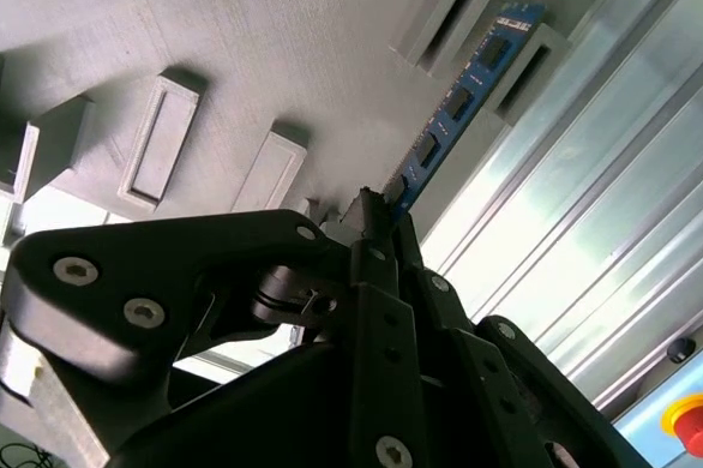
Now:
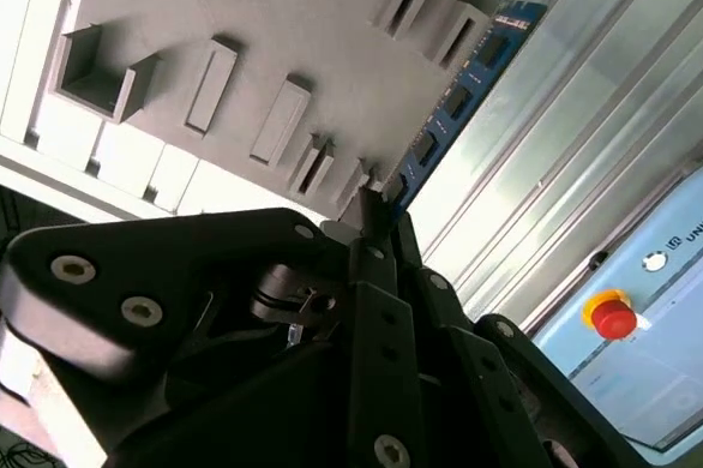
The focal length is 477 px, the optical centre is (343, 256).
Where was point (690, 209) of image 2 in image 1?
out of view
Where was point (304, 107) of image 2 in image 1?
[297, 167]
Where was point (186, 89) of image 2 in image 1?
[131, 142]
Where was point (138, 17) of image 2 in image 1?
[56, 42]
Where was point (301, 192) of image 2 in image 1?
hidden
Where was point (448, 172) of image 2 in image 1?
[492, 244]
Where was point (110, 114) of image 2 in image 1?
[10, 188]
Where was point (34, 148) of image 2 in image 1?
out of view
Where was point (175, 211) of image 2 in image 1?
hidden
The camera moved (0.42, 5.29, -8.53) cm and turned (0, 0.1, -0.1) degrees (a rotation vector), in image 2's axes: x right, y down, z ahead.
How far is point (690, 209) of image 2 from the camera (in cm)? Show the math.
Same point in image 1: out of view, so can't triangulate
Depth by eye ~ 31.9 cm
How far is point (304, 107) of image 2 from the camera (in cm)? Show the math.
Same point in image 1: (297, 167)
Lens distortion: small
With the camera's turn undone = (297, 167) rotated by (0, -0.1, 0.1) degrees = (296, 167)
Shift in y = 167 - 107 = 60 px
Pixels from centre = 167 - 256 = -89 px
Depth = (focal length * move down - pixels from centre * move ahead) / shift = (477 * 5.29 - (-89) * (-8.53)) / 60 = (2523.33 - 759.17) / 60 = 1764.16 / 60 = 29.4 cm
